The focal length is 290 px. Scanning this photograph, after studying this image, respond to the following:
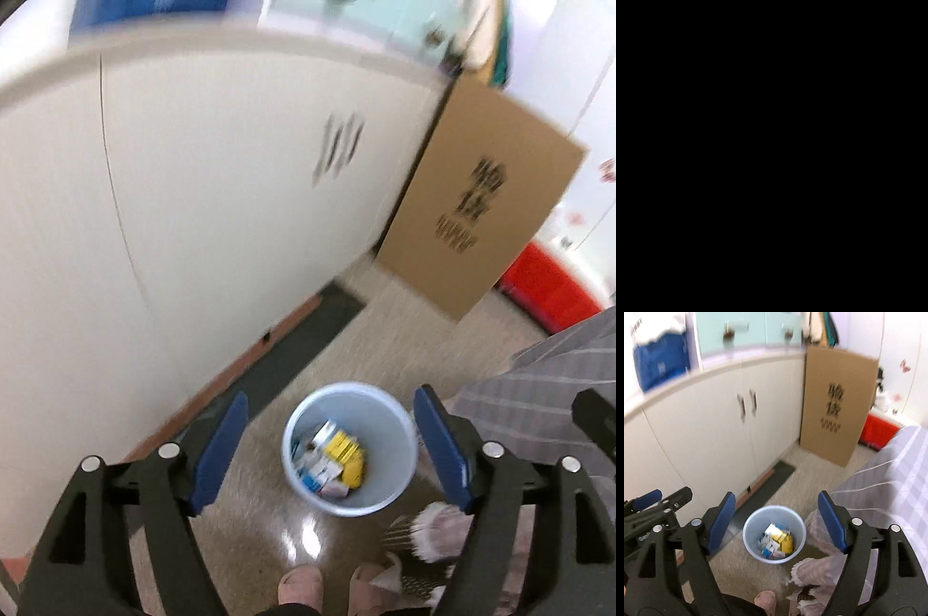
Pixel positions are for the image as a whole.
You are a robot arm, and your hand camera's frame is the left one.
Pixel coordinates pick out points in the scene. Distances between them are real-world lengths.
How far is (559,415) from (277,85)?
20.39 inches

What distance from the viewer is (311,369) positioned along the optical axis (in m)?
0.833

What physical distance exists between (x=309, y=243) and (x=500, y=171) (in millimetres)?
620

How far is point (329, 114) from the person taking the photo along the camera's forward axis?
39.9cm

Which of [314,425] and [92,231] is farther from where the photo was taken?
[314,425]

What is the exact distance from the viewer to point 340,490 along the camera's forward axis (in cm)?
56.4

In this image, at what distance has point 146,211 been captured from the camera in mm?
277

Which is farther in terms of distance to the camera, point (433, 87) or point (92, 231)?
point (433, 87)

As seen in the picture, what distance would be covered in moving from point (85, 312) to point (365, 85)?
21.76 inches

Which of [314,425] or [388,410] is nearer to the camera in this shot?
[388,410]

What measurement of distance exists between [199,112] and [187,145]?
0.039 m

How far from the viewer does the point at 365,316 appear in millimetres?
987

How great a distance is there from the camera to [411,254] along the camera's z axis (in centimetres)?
104.2

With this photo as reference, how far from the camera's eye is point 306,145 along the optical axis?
417 millimetres

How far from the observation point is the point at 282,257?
60.7cm

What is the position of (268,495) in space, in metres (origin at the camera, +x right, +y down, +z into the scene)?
(-0.104, 0.449, 0.592)

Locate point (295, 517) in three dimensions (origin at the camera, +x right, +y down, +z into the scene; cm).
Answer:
(-3.8, 49.9, 56.7)
